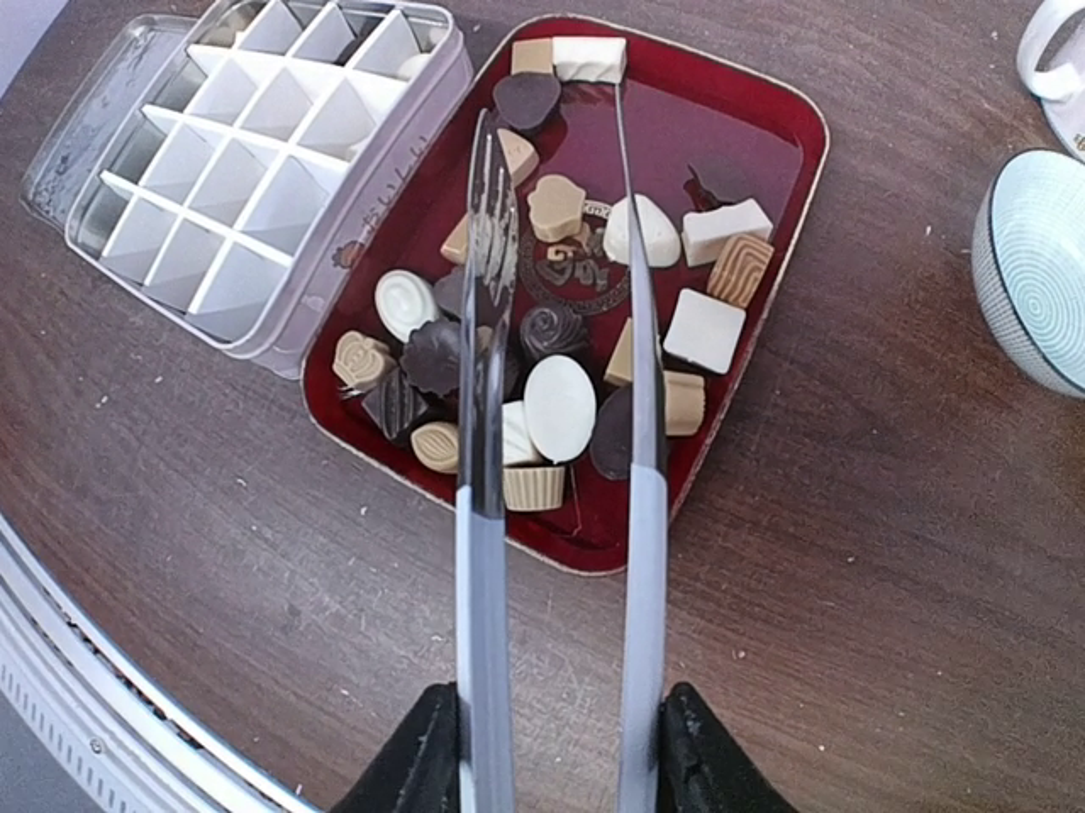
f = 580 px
Query: Do you know how wide the chocolate located at (551, 331) is? Use cm.
Result: 2.6 cm
Query: What's the distance between the dark red tray located at (695, 105) and the white divided box located at (221, 182)?
a) 23.6 cm
b) 11.1 cm
c) 7.6 cm
d) 16.2 cm
Result: a)
